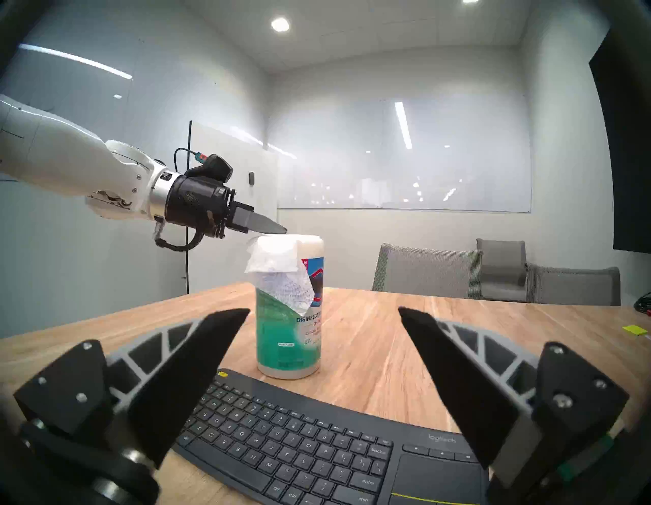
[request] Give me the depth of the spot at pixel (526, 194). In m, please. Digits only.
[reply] 2.10
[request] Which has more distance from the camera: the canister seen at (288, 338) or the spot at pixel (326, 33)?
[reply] spot at pixel (326, 33)
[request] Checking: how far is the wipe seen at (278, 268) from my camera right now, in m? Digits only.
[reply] 0.32
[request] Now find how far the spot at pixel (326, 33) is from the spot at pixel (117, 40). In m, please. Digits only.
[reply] 2.00
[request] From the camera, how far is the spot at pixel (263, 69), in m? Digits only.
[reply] 2.99
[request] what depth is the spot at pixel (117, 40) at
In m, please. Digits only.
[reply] 1.31
